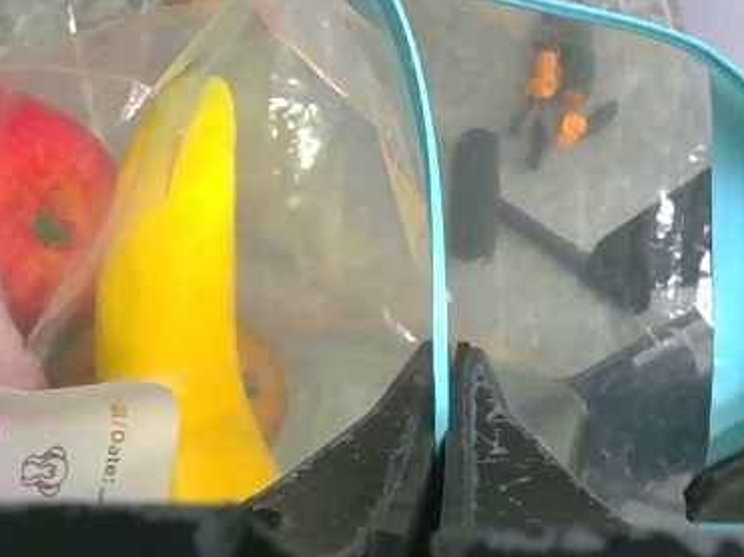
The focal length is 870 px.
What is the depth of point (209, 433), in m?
0.18
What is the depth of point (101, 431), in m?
0.16
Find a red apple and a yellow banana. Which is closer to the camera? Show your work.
Red apple: at (23, 165), depth ≈ 21.6 cm
Yellow banana: at (165, 275), depth ≈ 18.5 cm
Depths: 18.5 < 21.6
Answer: yellow banana
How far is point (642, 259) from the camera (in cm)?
17.1
